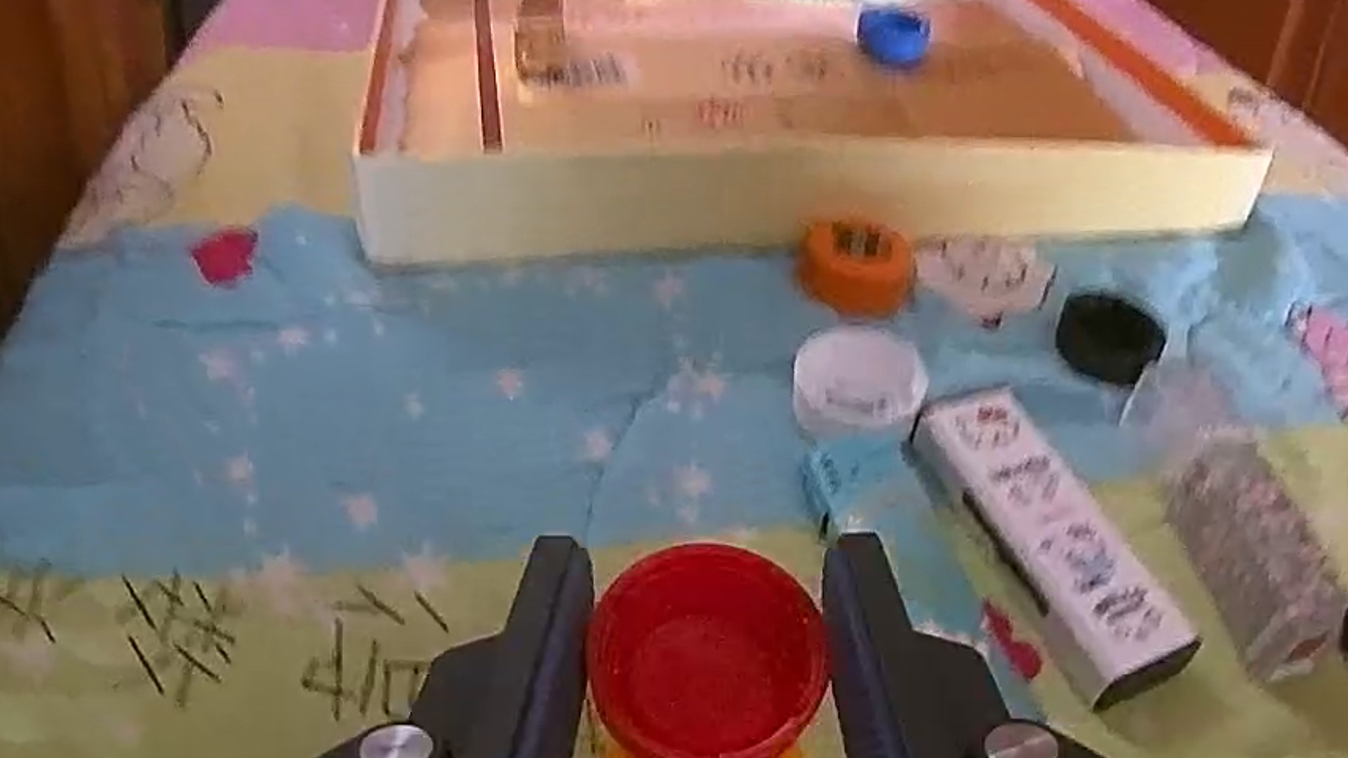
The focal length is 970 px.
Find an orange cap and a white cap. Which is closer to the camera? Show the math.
Orange cap: at (857, 266), depth ≈ 25.5 cm
White cap: at (857, 387), depth ≈ 21.6 cm
Comparison: 21.6 < 25.5
Closer: white cap
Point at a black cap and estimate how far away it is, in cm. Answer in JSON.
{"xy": [1110, 337], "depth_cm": 24.2}
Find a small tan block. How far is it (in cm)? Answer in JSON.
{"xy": [542, 32], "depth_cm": 38.2}
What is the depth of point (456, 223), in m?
0.246
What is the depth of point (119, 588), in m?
0.156
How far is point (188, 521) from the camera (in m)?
0.172
